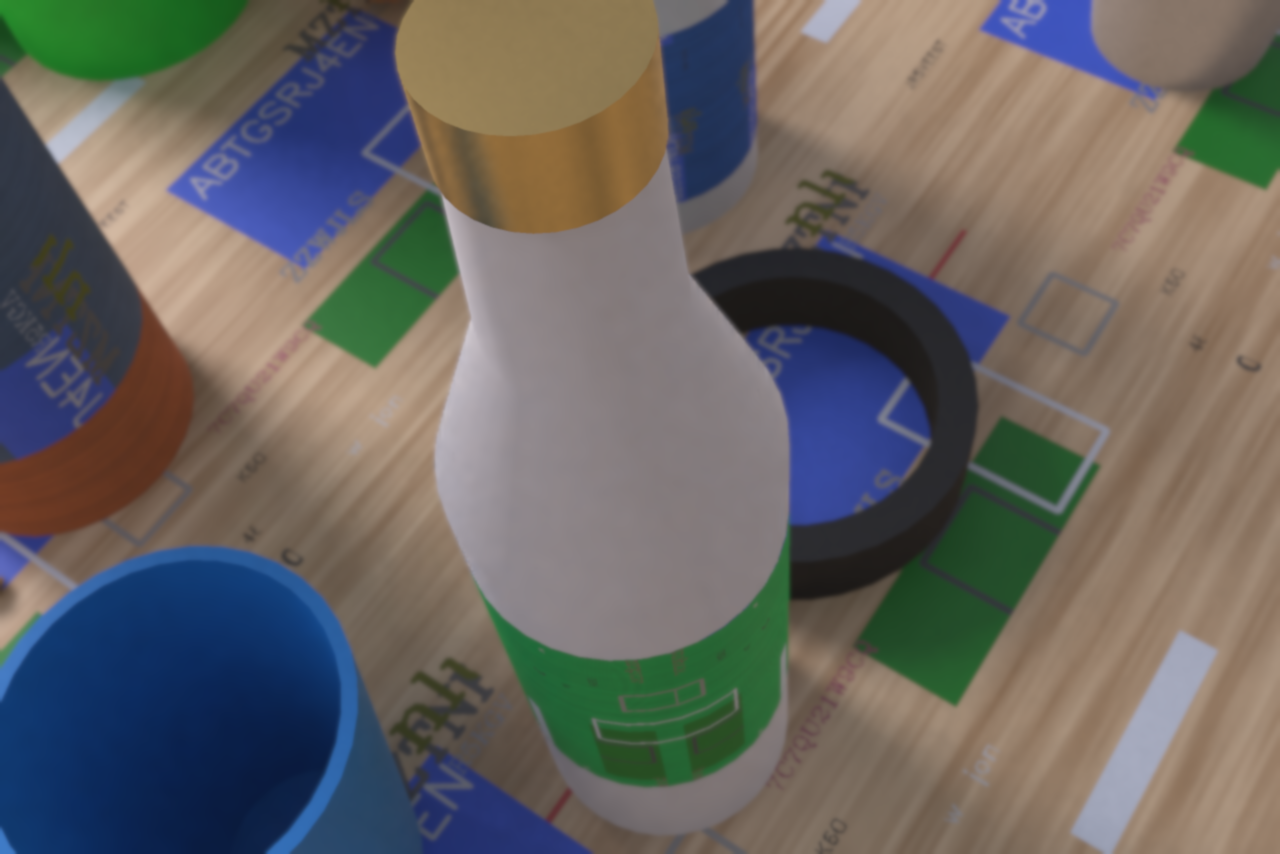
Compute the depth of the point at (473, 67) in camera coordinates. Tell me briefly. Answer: It's roughly 161 mm from the lens.
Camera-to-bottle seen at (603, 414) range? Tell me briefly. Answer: Roughly 203 mm.
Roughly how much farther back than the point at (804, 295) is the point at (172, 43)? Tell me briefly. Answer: Looks like 82 mm.
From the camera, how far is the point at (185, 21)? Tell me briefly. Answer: Close to 483 mm.
